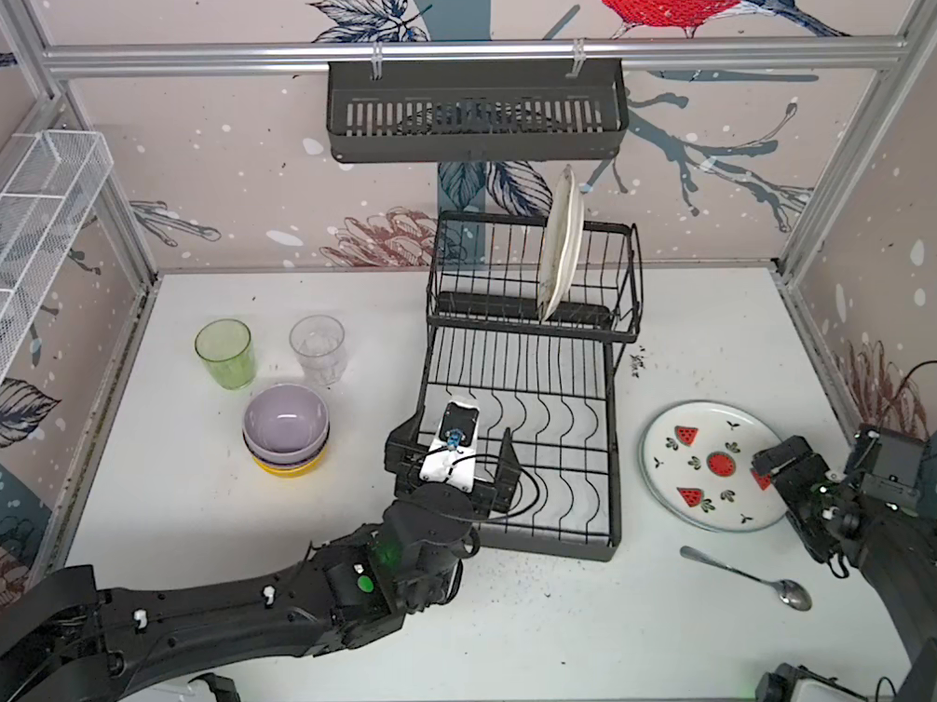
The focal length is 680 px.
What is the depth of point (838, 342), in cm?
113.1
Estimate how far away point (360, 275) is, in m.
1.265
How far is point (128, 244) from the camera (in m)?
1.196
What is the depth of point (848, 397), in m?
1.105
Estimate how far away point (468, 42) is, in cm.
96.3
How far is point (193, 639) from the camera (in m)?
0.472
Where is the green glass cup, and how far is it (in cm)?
(224, 345), 102.7 cm
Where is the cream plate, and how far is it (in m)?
(562, 254), 0.767 m
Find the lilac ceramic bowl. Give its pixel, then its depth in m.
(288, 425), 0.959 m
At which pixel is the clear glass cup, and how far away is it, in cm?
(318, 340), 108.6 cm
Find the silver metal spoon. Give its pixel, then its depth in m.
(794, 593), 0.867 m
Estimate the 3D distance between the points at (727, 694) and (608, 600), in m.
0.161
